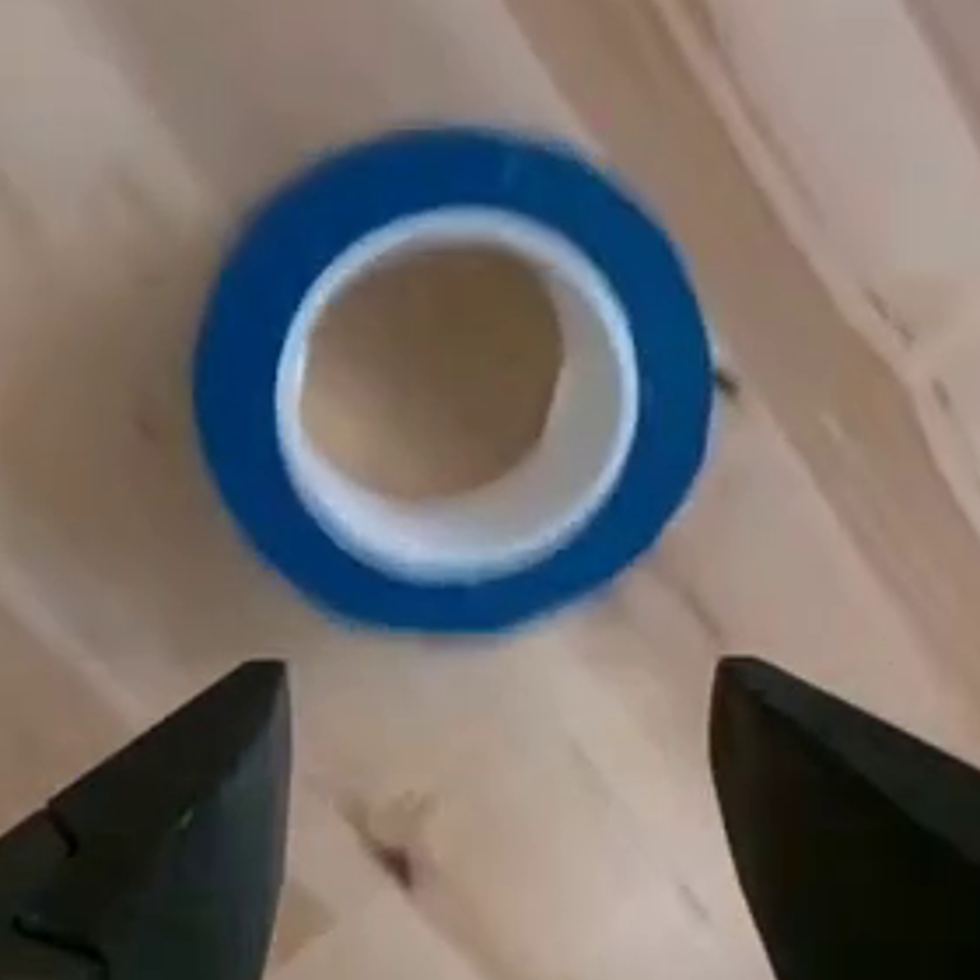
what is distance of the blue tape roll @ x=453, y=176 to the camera Roughly 12 cm
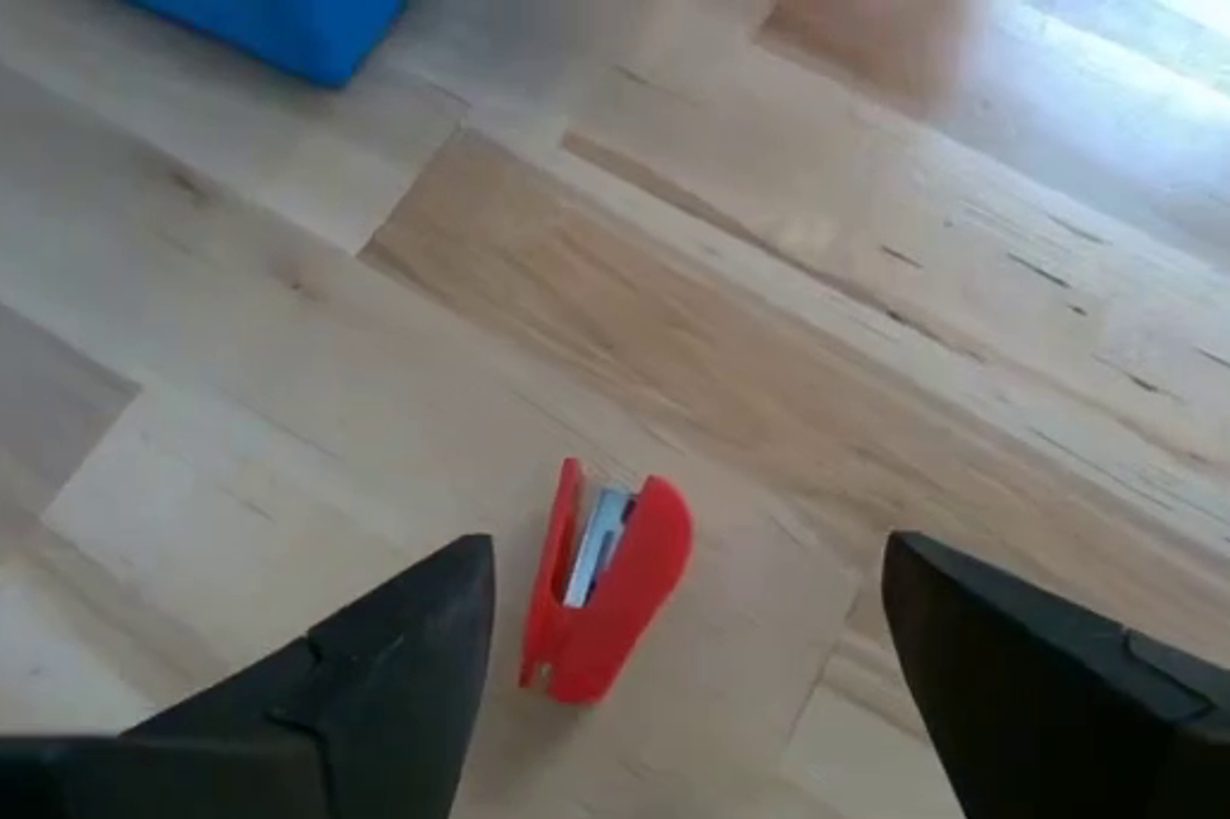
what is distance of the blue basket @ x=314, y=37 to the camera Roughly 15 cm
